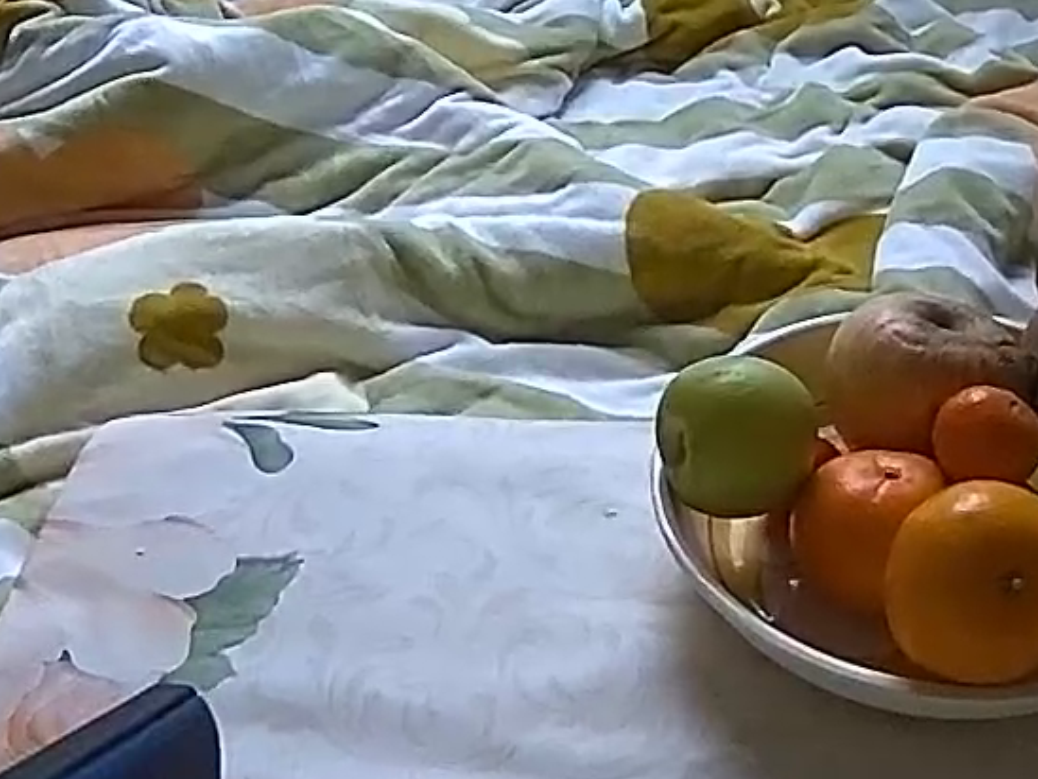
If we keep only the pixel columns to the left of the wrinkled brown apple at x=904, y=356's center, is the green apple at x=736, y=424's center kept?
yes

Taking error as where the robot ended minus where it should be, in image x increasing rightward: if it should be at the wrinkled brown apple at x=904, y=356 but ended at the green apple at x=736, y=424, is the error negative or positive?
negative

